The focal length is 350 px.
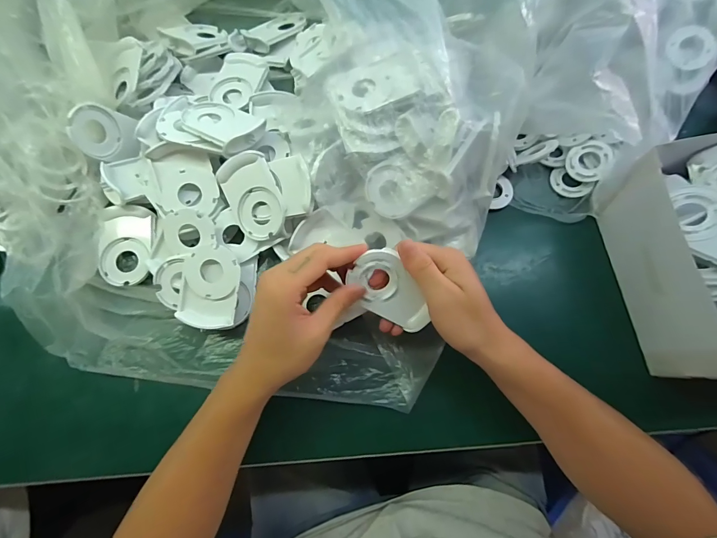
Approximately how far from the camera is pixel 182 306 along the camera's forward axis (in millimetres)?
344

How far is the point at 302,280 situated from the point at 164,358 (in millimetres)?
191

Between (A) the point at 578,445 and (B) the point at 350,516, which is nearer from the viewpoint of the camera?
(A) the point at 578,445

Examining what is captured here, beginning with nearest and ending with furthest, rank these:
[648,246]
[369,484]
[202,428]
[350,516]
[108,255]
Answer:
[202,428], [648,246], [108,255], [350,516], [369,484]

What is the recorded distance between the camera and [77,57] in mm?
355

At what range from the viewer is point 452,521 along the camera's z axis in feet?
1.35

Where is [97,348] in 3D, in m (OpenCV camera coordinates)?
(-0.258, 0.078, 0.344)

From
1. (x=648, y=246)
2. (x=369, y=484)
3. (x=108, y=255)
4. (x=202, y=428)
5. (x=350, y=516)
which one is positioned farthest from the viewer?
(x=369, y=484)

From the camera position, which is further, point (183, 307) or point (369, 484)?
point (369, 484)

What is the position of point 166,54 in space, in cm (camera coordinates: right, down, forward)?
(-22.8, -25.4, 41.4)

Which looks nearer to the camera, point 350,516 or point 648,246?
point 648,246

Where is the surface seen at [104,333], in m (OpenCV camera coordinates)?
(-0.249, 0.063, 0.342)

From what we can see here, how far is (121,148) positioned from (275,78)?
0.663 ft

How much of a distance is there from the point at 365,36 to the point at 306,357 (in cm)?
29.1

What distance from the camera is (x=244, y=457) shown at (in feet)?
1.00

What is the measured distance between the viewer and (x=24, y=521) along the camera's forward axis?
1.435 feet

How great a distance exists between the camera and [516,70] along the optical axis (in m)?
0.34

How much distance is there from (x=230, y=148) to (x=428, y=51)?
0.672 ft

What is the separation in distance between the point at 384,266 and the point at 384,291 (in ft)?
0.07

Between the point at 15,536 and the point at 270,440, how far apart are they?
38.9cm

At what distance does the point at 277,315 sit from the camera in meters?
0.25

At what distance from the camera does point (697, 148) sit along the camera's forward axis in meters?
0.33

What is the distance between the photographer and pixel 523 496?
446mm
